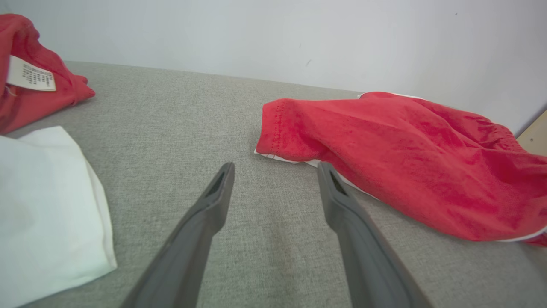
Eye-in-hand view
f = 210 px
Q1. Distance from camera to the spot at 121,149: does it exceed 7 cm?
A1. yes

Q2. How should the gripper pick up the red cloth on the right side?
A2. Pinch a raised fold or loose edge of the fabric and lift it slowly so that it doesn't slip out.

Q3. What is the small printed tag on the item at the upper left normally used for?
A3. It normally gives information about the item, such as its brand, size or care instructions.

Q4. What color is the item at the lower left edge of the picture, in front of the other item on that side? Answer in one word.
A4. White

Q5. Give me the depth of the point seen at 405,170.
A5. 16.6 cm or so.

